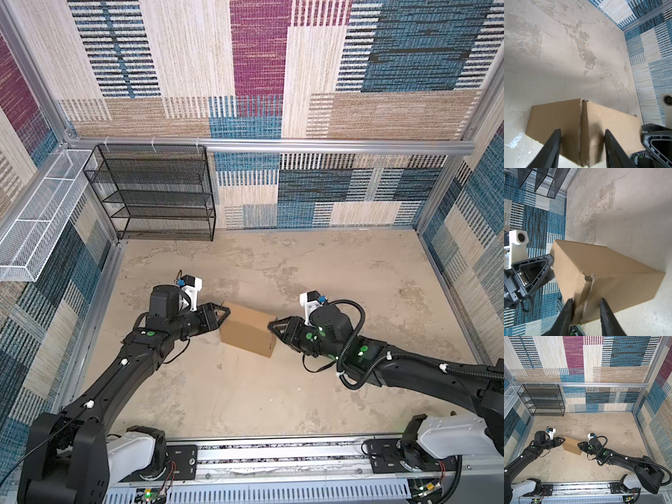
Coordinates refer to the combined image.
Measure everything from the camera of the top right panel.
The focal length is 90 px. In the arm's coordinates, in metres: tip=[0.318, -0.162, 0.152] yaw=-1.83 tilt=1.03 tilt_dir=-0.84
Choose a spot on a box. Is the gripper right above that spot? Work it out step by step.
Box: pixel (612, 127)
Spot straight below the gripper: (580, 135)
Offset right in the image ≈ 0.040 m
Offset up in the image ≈ 0.004 m
Image right, in the arm's axes = (cos(yaw), sin(yaw)) = (cos(-1.83), sin(-1.83)) = (-0.256, -0.967)
Image up, in the arm's axes = (-sin(yaw), cos(yaw)) = (0.967, -0.256)
Move = offset right * image right + offset up * image up = 0.040 * (-0.256, -0.967) + 0.004 * (0.967, -0.256) = (-0.006, -0.040) m
Target = tip + move = (0.318, -0.162) + (-0.006, -0.040) = (0.312, -0.202) m
Length of the move = sqrt((-0.006)^2 + (-0.040)^2) = 0.040 m
Lined up (within 0.02 m)? 0.040 >= 0.02, so no
